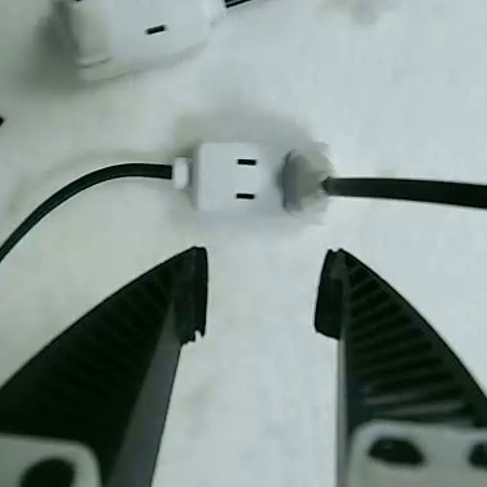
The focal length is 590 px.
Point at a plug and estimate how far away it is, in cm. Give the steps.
Position in the image: (143, 21)
Endpoints: (68, 39), (221, 1)
Size in pixels = √((221 − 68)² + (39 − 1)²) = 158 px
Real size ≈ 5.3 cm
Distance = focal length × real size / size in pixels = 590 × 5.3 / 158 = 19.8 cm
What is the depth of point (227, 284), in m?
0.23
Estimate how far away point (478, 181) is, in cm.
22.4
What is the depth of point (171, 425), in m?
0.23
